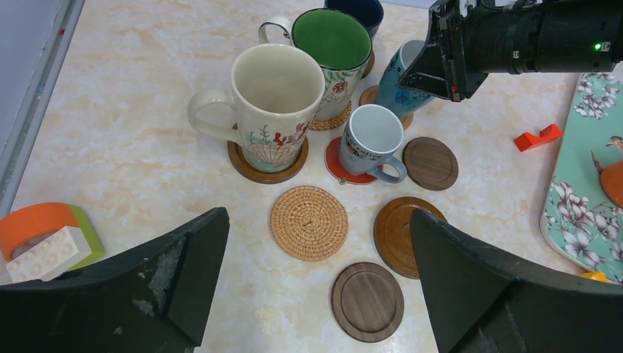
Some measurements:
[request] Which way would a fan aimed from the tall cream cup at <275, 95> at the small white-lined cup at <371, 136> push the air, right or left as seen by the camera?
[reply] Right
[request] To swap the small white-lined cup at <371, 136> and the tall cream cup at <275, 95>, which way should someone at the camera slide the tall cream cup at <275, 95>, right or left?
[reply] Right
